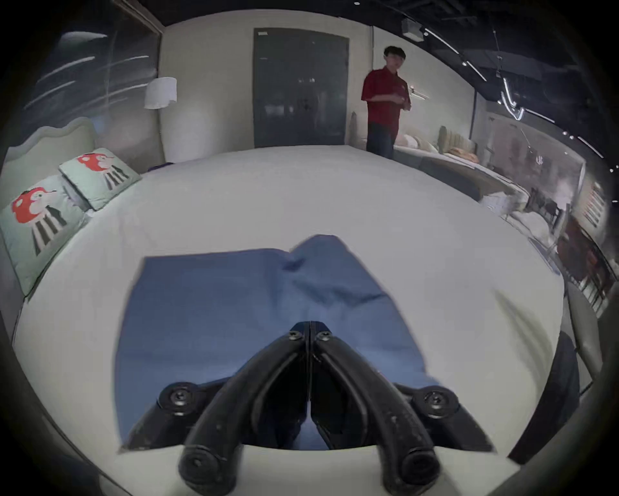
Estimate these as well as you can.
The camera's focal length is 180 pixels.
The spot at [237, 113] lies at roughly 196 centimeters from the camera.
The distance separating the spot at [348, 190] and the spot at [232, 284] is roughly 32 centimeters.
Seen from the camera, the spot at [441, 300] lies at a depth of 16 centimeters.
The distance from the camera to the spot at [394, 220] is 30 centimeters.
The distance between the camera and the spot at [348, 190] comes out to 40 centimeters.
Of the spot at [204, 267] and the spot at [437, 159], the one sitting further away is the spot at [437, 159].
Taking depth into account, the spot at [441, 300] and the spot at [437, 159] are 188 centimeters apart.
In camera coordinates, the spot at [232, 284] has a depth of 17 centimeters.
